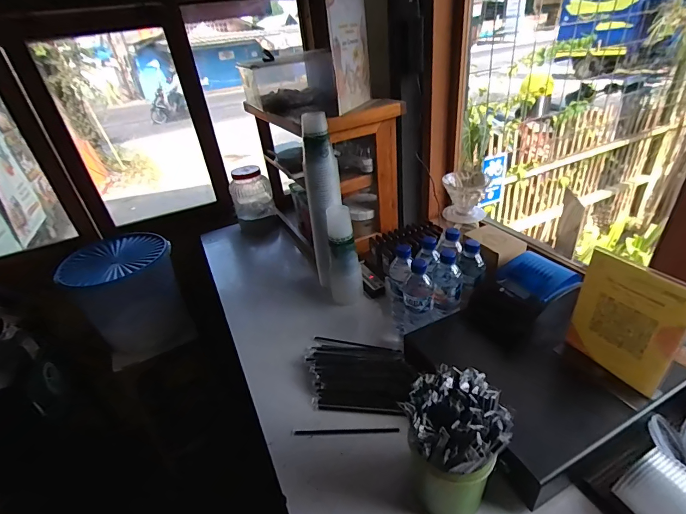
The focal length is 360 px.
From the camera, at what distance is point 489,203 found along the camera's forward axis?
6.919 ft

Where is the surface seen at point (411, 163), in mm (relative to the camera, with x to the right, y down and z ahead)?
(218, -297, 1132)

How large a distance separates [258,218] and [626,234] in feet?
7.724

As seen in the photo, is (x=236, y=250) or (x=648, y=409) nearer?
(x=648, y=409)

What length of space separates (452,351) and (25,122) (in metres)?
1.305

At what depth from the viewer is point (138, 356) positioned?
47.95 inches

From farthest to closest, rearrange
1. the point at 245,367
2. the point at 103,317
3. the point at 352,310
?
the point at 103,317
the point at 352,310
the point at 245,367

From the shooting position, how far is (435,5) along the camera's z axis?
90.0 cm

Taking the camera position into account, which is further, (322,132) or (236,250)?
(236,250)

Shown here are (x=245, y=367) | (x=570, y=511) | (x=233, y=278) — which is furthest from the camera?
(x=233, y=278)

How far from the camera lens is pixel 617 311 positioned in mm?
570

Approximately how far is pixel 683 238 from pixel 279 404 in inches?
31.98

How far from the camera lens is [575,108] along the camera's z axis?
2.147m

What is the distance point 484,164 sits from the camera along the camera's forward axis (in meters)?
1.984

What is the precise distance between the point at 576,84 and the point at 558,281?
2.245 m

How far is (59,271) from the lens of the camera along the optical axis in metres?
1.113

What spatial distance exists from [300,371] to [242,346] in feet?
0.590

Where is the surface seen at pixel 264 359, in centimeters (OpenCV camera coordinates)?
(-17.9, 23.6, 82.0)

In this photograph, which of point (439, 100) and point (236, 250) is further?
point (236, 250)

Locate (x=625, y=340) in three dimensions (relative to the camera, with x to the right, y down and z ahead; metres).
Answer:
(0.454, 0.134, 0.575)

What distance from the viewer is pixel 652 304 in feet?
1.709

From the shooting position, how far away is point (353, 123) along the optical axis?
3.057ft

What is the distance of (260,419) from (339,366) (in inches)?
7.41
